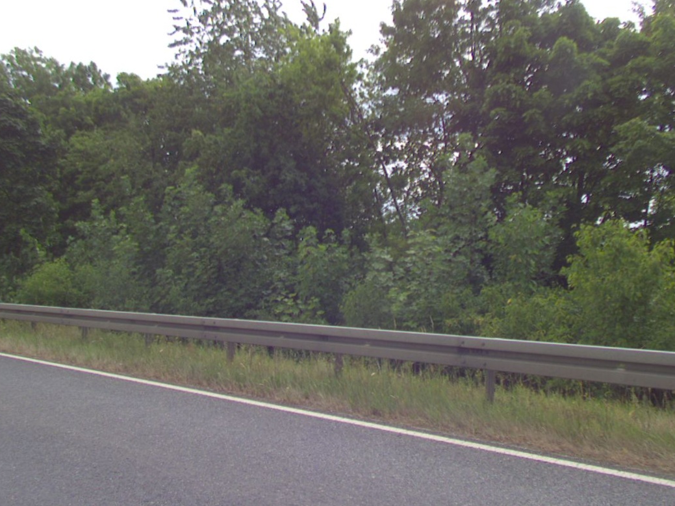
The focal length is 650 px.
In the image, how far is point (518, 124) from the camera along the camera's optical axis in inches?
566

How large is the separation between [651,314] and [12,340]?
10833 millimetres

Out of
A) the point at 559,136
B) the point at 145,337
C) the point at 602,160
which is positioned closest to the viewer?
the point at 145,337

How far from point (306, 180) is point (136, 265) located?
5.10 meters

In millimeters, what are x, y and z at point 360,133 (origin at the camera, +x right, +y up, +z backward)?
(643, 3366, -18927)

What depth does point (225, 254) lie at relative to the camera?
12801mm

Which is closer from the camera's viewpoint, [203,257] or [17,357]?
[17,357]

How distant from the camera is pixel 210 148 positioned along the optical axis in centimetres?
1874

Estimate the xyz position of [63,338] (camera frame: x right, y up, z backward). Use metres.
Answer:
(-5.02, -1.52, -11.60)

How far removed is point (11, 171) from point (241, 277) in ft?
31.9

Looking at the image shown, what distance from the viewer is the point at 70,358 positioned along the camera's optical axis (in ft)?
32.8

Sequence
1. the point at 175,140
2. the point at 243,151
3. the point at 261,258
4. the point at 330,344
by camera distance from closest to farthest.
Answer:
the point at 330,344 → the point at 261,258 → the point at 243,151 → the point at 175,140

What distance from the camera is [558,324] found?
335 inches

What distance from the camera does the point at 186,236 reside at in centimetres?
1344

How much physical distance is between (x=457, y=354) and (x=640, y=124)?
7709 mm

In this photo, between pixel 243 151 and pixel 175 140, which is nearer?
pixel 243 151

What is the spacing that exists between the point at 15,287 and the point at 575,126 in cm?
1512

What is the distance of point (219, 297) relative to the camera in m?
12.3

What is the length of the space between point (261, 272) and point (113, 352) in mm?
3881

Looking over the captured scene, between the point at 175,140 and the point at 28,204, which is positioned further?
the point at 175,140

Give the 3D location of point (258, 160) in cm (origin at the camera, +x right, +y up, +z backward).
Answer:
(-226, 257, -1842)

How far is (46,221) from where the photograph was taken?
18.5m

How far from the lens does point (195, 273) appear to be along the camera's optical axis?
1289 centimetres
